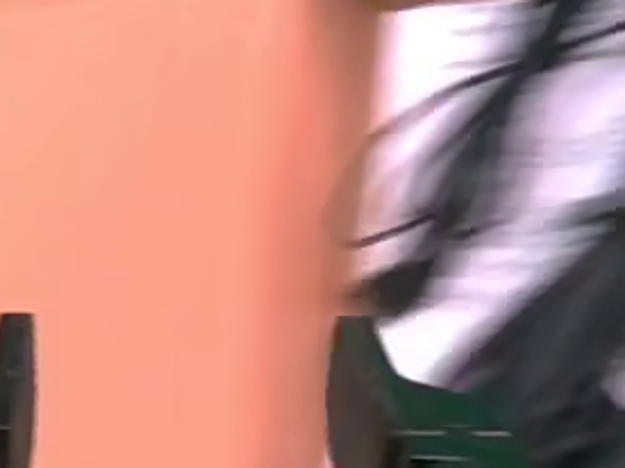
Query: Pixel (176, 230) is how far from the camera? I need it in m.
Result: 0.323 metres
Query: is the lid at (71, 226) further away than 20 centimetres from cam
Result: Yes
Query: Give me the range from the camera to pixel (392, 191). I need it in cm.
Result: 34.1 centimetres
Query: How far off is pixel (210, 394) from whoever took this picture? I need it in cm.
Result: 30.9 centimetres
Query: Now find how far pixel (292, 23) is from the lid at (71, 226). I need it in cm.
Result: 10.3 centimetres
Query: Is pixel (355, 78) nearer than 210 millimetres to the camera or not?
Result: No
